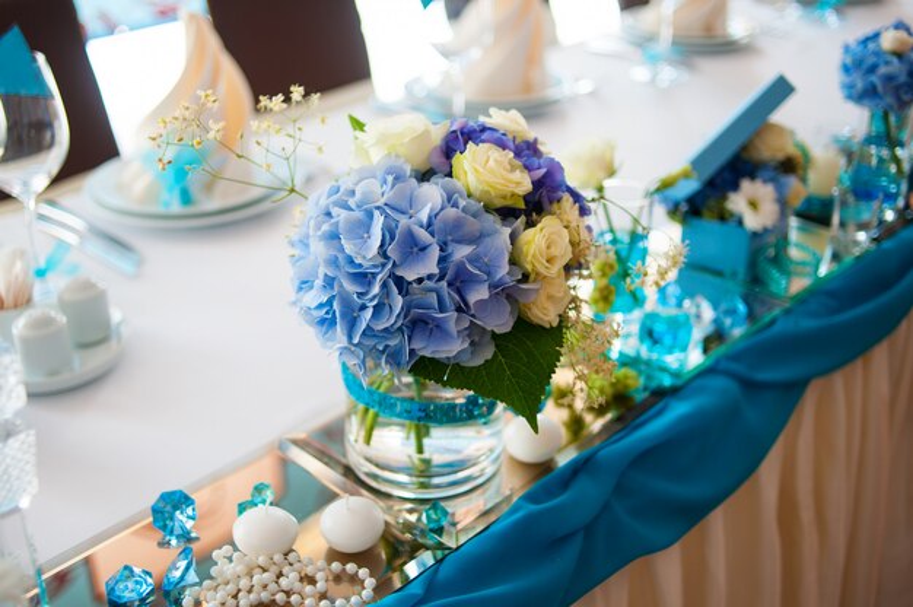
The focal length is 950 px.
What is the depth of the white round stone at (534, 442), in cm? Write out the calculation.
Edge pixels: (503, 439), (565, 439)
True span: about 5.8 cm
Span in pixels = 565 - 503 = 62 px
Depth = focal length * true span / span in pixels = 950 * 5.8 / 62 = 88.9 cm
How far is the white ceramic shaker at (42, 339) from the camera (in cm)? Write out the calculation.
Edge pixels: (35, 307), (50, 376)
True span: about 7.1 cm
Span in pixels = sqrt((50 - 35)^2 + (376 - 307)^2) = 71 px
Depth = focal length * true span / span in pixels = 950 * 7.1 / 71 = 95.0 cm
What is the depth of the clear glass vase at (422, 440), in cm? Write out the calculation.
Edge pixels: (344, 431), (503, 431)
True span: about 13.9 cm
Span in pixels = 503 - 344 = 159 px
Depth = focal length * true span / span in pixels = 950 * 13.9 / 159 = 83.1 cm
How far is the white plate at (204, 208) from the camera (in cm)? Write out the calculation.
Edge pixels: (85, 195), (283, 202)
True span: about 27.2 cm
Span in pixels = sqrt((283 - 85)^2 + (202 - 195)^2) = 198 px
Depth = focal length * true span / span in pixels = 950 * 27.2 / 198 = 130.5 cm
